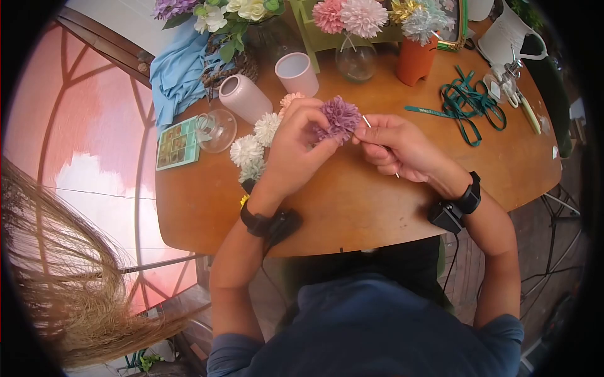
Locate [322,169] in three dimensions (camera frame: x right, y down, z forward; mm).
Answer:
(43, -36, 339)

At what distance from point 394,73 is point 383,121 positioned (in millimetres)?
197

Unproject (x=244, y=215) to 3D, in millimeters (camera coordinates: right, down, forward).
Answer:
(-78, 37, 274)

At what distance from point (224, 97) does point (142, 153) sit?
92.9cm

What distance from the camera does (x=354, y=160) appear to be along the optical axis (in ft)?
1.058

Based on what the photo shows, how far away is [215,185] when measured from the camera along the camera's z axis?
0.407m

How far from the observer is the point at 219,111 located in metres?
0.389

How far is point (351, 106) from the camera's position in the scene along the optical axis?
218 mm

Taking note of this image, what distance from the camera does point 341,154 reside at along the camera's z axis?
32.8cm

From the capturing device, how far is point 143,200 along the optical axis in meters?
0.852

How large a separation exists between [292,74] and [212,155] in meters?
0.256

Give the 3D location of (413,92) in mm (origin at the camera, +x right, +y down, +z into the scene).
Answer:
(227, -193, 298)

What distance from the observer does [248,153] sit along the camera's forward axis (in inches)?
13.62

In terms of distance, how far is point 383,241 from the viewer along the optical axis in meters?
0.296

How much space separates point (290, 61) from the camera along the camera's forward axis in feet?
0.950

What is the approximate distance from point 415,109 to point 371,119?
15.5cm
